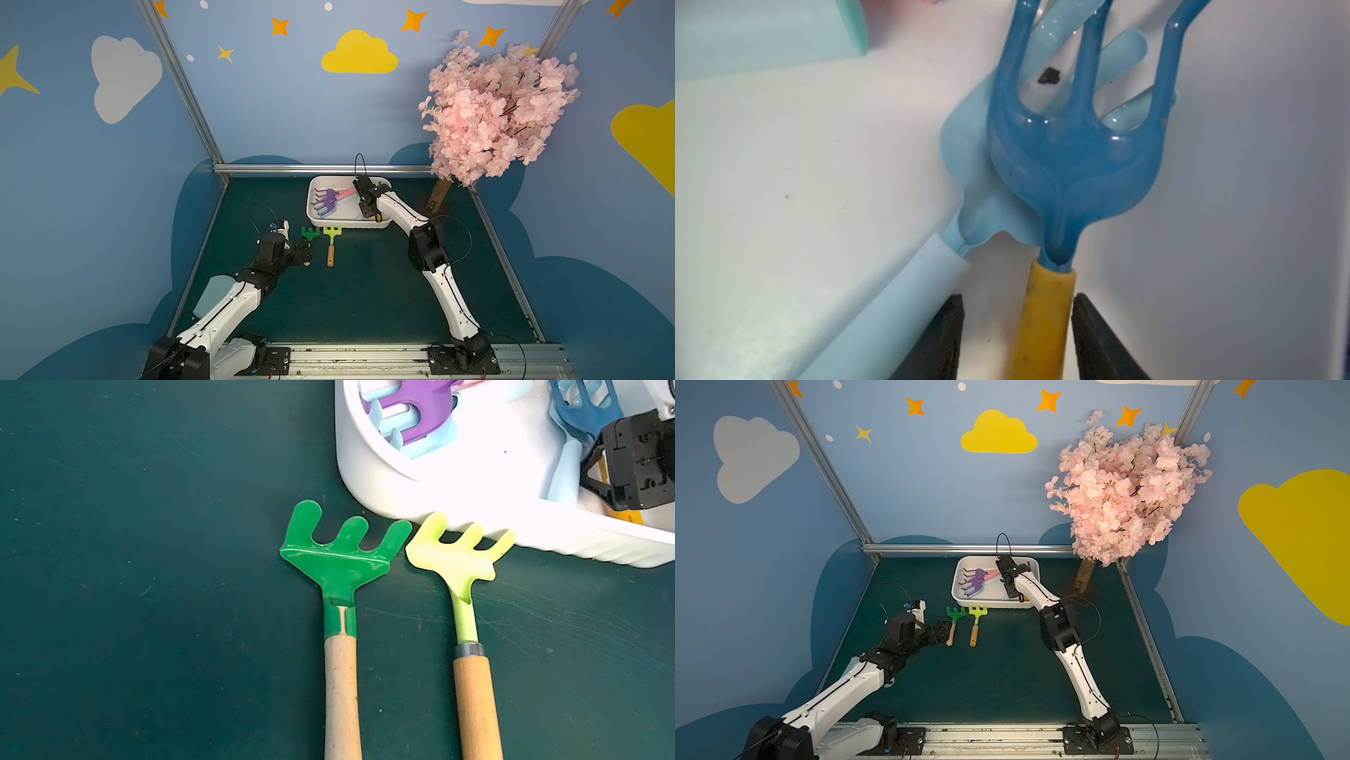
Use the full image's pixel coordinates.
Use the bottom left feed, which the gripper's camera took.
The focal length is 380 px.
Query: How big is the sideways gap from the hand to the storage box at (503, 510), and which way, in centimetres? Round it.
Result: right by 7 cm
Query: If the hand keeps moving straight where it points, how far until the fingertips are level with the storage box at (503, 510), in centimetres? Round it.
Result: roughly 16 cm
